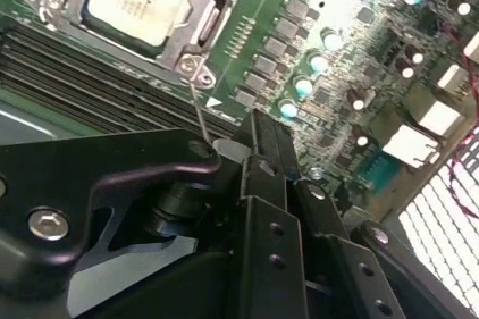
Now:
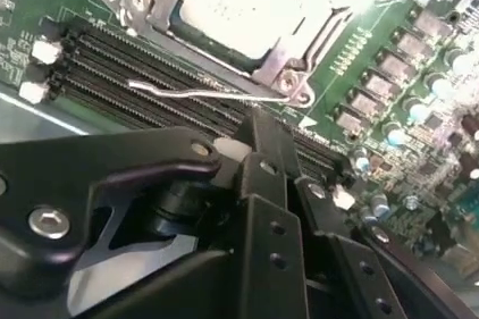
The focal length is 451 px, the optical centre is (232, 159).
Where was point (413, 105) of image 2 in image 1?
[299, 81]
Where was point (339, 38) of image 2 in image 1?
[227, 25]
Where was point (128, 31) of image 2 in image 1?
[48, 26]
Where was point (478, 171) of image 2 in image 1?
[364, 139]
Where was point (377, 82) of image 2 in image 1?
[265, 62]
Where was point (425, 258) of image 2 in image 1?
hidden
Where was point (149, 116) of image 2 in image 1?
[72, 101]
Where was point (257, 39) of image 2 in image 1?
[156, 29]
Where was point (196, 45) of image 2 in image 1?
[107, 36]
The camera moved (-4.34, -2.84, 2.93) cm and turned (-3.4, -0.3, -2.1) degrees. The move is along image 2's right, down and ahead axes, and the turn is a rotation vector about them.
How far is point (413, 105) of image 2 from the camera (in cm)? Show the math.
Same point in image 1: (299, 81)
Lens distortion: small
With the camera's turn undone = (299, 81) rotated by (3.4, 0.3, 2.1) degrees = (306, 56)
Disparity in x = 306 - 413 = -107 px
Pixels from centre = 306 - 232 = 74 px
Depth = (focal length · move right - pixels from centre · move ahead) / disparity = (451 · (-4.34) - 74 · 2.93) / (-107) = (-1957.34 - 216.82) / (-107) = -2174.16 / (-107) = 20.3 cm
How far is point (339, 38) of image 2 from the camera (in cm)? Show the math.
Same point in image 1: (227, 25)
Lens distortion: small
With the camera's turn undone = (227, 25) rotated by (3.4, 0.3, 2.1) degrees = (235, -5)
Disparity in x = 235 - 339 = -104 px
Pixels from centre = 235 - 232 = 3 px
Depth = (focal length · move right - pixels from centre · move ahead) / disparity = (451 · (-4.34) - 3 · 2.93) / (-104) = (-1957.34 - 8.79) / (-104) = -1966.13 / (-104) = 18.9 cm
